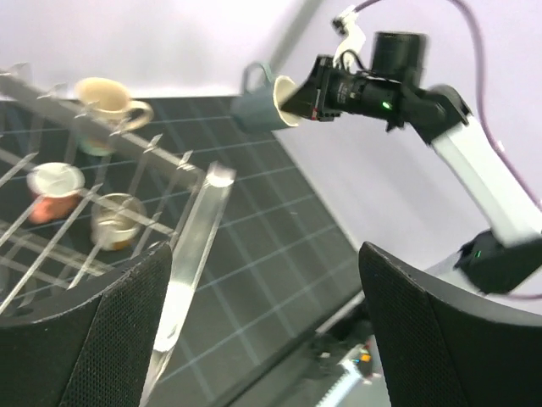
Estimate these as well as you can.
<question>How much farther than the spot at (390, 325) is the spot at (129, 36) from the camera? I need it in cm.</question>
<answer>approx. 61.3 centimetres</answer>
<question>Straight-line distance, the spot at (129, 36) to the spot at (390, 325)? I need it in cm.</question>
<answer>approx. 81.6 centimetres</answer>
<question>Let me know the depth of the spot at (18, 79). I need it in cm.</question>
<answer>approx. 27.6 centimetres</answer>
<question>For the spot at (319, 356) and the spot at (136, 351), whose distance to the camera is larger?</question>
<answer>the spot at (319, 356)</answer>
